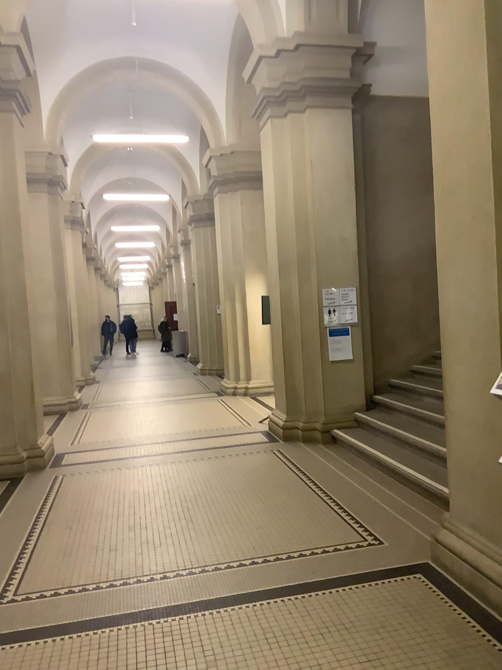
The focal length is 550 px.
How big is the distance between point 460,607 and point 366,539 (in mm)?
932

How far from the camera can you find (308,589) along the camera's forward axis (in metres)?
3.12

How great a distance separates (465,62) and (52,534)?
4.08 metres

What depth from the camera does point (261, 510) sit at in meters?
4.40

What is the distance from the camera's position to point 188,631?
9.08 ft

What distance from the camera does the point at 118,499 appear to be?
4785mm

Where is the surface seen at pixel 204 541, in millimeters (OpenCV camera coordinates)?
(-319, 1486, 3855)

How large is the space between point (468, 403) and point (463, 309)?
1.73ft

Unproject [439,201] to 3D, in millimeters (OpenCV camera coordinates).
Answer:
(1066, -709, 3123)

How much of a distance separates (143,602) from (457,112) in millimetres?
3157

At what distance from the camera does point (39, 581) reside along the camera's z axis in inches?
134

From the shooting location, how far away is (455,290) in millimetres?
3123

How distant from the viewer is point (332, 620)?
280cm

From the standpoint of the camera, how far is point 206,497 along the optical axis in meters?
4.77

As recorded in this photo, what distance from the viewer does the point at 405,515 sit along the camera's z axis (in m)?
4.08

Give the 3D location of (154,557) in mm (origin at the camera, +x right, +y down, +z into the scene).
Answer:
(-628, 1509, 3646)
